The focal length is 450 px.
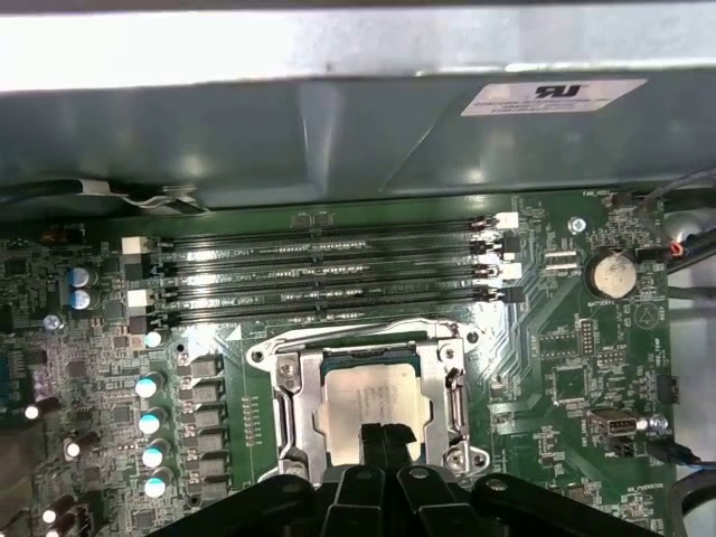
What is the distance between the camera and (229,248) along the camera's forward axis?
0.186m

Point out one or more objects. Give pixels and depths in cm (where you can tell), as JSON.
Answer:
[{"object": "case wall", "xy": [337, 124], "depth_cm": 9.2}, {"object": "thin wire lever", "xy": [348, 329]}, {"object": "cpu cover", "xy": [293, 394], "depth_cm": 18.8}]

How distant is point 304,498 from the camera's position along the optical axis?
0.102m

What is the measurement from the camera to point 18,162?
11.1cm

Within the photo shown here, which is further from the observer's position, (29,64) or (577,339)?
(577,339)

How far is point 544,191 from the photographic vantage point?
0.192 m

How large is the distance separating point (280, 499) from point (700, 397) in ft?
0.752

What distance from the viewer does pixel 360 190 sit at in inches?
6.67

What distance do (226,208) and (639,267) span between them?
18.9 centimetres

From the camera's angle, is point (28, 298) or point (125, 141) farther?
point (28, 298)

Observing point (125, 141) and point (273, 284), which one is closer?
point (125, 141)

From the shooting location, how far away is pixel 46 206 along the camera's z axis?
0.154 metres

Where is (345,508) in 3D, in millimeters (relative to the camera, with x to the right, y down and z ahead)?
(-2, 49, 92)

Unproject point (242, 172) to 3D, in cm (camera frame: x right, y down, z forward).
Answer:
(-3.7, -3.3, 14.6)

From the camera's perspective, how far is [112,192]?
14.6cm

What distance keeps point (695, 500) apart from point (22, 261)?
327 mm

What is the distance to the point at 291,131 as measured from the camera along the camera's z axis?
4.15 inches

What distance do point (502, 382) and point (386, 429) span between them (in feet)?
0.231
